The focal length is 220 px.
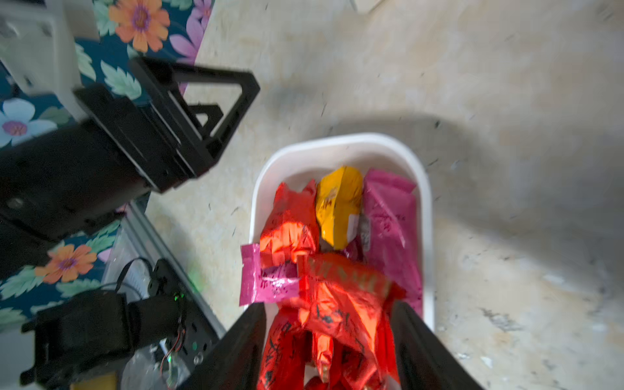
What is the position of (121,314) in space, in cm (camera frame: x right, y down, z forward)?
(-25.2, 14.7, 28.2)

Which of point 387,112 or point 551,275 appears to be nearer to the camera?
point 551,275

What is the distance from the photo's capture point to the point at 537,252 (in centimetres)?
15.5

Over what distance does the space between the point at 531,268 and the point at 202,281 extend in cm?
39.0

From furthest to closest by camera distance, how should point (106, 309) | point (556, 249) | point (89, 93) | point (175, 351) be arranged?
1. point (175, 351)
2. point (106, 309)
3. point (556, 249)
4. point (89, 93)

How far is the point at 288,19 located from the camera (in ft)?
0.994

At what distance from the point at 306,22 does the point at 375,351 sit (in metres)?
0.337

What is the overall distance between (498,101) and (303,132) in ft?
0.613

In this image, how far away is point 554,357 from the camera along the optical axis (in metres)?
0.146

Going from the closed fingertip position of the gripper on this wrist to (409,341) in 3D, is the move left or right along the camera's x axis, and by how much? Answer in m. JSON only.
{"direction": "right", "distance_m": 0.032}

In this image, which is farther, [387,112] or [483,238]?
[387,112]

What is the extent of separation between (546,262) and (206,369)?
21.2 centimetres

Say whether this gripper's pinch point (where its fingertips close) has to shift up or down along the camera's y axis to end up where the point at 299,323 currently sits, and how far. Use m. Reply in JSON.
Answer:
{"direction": "down", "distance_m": 0.049}

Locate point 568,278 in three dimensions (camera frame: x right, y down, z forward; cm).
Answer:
(17.0, 5.4, 14.6)

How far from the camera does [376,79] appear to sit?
228 mm

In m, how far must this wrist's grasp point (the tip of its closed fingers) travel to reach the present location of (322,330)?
0.077

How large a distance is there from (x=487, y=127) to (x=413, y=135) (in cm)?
5.5

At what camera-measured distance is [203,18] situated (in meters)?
0.466

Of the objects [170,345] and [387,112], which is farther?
[170,345]

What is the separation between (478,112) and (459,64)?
0.045 m

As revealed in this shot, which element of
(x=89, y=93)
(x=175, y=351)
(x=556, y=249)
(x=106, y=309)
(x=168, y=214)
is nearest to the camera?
(x=89, y=93)

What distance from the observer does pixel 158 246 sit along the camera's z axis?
42.2cm

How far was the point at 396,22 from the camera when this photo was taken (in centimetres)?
22.2

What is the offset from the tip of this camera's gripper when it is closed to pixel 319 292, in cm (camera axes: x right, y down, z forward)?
(0.2, 1.6, 5.9)

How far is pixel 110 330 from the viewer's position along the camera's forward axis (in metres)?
0.261

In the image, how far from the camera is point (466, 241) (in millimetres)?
176

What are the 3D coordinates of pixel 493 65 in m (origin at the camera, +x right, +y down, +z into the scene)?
(0.146, -0.097, 0.178)
